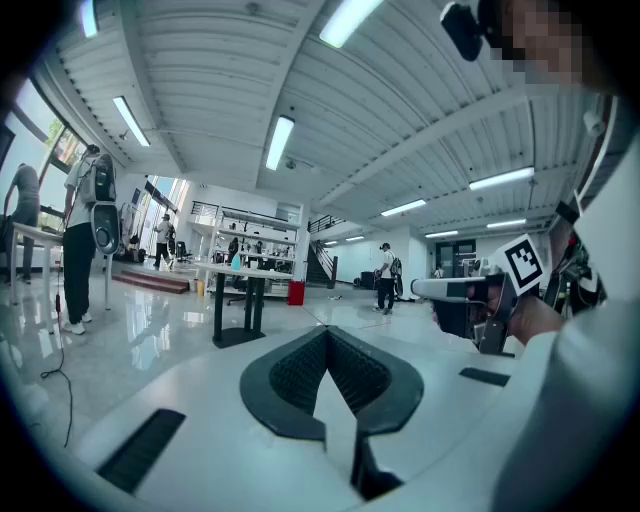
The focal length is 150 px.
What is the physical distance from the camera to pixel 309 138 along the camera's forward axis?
2.086 m

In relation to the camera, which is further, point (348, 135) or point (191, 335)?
point (348, 135)

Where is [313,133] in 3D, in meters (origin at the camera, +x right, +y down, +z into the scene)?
(-0.135, -1.881, 1.977)

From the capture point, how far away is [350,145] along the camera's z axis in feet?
7.027

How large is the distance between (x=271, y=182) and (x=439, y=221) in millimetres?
5413

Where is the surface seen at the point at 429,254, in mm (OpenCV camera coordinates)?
(4549, 10, 5623)

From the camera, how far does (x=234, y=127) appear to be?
1.791 meters

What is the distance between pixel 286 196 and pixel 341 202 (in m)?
1.601

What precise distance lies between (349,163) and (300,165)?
39.07 inches

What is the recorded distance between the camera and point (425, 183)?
2.686 m

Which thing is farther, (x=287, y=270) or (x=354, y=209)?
(x=354, y=209)

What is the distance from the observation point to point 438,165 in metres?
2.077

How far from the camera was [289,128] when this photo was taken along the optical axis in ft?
5.073

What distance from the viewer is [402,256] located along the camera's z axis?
510.1 cm

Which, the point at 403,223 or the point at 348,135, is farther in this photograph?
the point at 403,223

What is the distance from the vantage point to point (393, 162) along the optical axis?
84.59 inches

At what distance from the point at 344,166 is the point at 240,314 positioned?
3.237 meters
